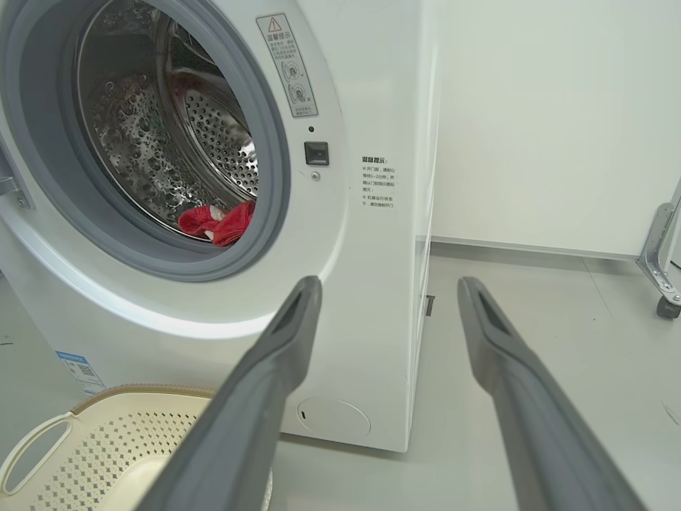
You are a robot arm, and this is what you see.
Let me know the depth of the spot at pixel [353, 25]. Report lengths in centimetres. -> That's 23.6 centimetres.
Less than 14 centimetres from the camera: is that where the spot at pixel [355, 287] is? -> No
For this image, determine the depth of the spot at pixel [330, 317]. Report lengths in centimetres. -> 38.0 centimetres.
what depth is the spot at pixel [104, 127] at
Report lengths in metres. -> Approximately 0.518 metres.
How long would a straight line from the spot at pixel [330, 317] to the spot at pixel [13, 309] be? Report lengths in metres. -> My estimate is 0.939 metres.
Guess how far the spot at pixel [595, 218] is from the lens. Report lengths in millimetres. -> 793 millimetres, roughly.
